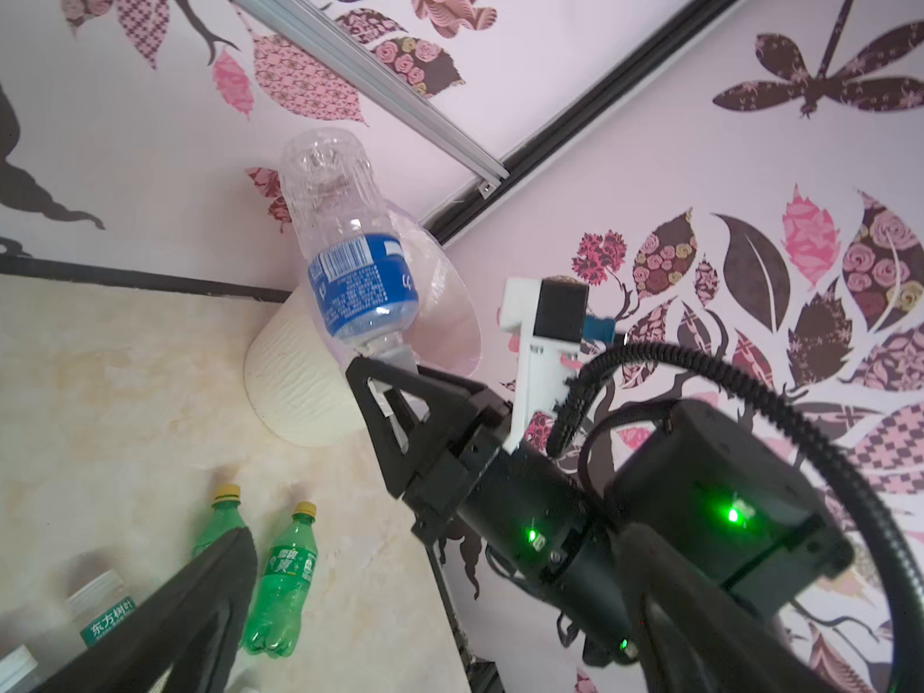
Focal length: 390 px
State the distance between the gripper fingertips and the held bottle at (361,287). Answer in inches. -> 6.3 in
